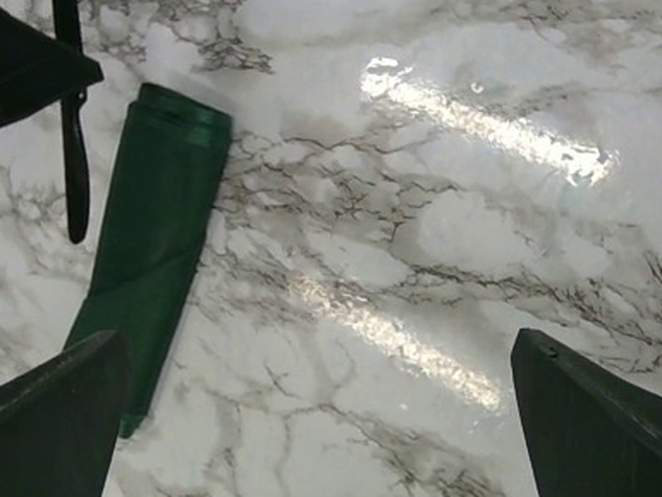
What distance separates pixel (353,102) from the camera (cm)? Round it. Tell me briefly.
From the lens, pixel (353,102) is about 41 centimeters away.
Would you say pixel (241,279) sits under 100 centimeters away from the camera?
yes
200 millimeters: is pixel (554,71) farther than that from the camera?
yes
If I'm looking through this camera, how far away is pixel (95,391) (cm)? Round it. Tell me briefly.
Along the camera's viewing axis, pixel (95,391) is 13 centimeters out.
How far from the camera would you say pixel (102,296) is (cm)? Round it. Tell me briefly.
Pixel (102,296) sits 50 centimeters from the camera.
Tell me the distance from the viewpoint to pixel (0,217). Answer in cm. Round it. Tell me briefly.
The z-distance from the camera to pixel (0,217) is 61 centimeters.
